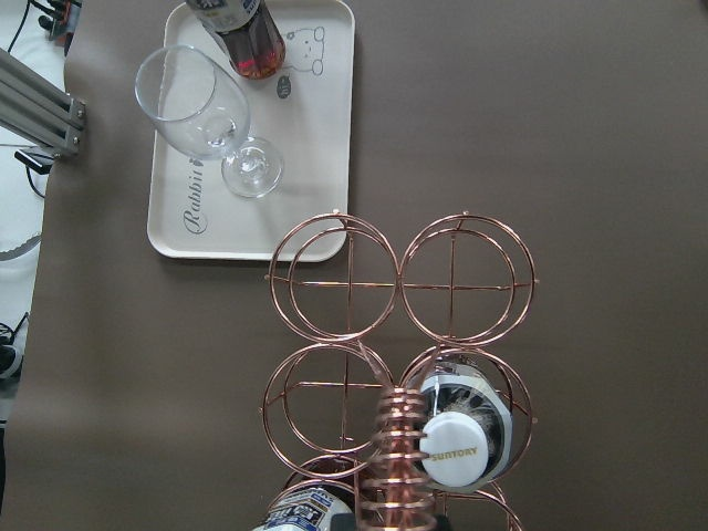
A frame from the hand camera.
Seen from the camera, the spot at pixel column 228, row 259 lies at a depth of 55.9 cm.
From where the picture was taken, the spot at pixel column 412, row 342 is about 53.0 cm away.
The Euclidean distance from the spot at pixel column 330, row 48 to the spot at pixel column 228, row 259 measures 26.5 cm.
